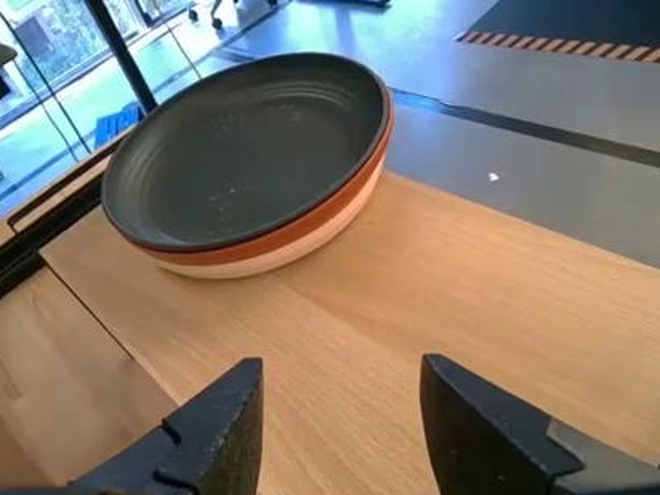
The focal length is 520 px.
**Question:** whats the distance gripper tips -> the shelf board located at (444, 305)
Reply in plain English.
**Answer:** The gap from the gripper tips to the shelf board located at (444, 305) is around 167mm.

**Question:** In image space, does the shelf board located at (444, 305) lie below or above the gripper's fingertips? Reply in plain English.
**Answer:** In the camera image, the shelf board located at (444, 305) is above the gripper's fingertips.

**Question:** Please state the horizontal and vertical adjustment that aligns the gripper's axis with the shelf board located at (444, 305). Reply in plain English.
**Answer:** The sideways and vertical offset from the gripper's axis to the shelf board located at (444, 305) is 65mm to the right and 43mm down.

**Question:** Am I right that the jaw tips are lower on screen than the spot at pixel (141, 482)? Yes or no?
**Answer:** No.

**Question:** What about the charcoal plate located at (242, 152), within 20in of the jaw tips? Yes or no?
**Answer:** Yes

